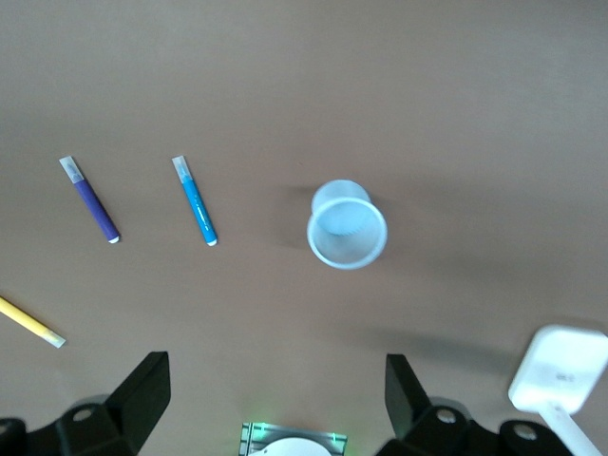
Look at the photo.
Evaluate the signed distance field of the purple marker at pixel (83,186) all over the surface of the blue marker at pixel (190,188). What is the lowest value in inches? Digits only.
4.7
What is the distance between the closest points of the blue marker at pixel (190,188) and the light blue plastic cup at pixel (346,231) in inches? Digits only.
5.5
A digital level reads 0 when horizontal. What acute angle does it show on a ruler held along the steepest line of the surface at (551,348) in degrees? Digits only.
5
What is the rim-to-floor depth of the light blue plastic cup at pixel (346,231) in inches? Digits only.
3.5
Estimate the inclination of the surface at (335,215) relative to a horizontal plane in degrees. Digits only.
1
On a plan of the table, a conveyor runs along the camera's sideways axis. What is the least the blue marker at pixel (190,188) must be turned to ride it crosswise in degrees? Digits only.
22
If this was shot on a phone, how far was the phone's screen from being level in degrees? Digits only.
21
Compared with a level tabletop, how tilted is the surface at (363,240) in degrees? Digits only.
88
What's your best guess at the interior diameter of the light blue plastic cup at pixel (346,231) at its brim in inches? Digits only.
3.3
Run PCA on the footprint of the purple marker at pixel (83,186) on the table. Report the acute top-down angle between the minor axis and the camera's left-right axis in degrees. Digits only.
27
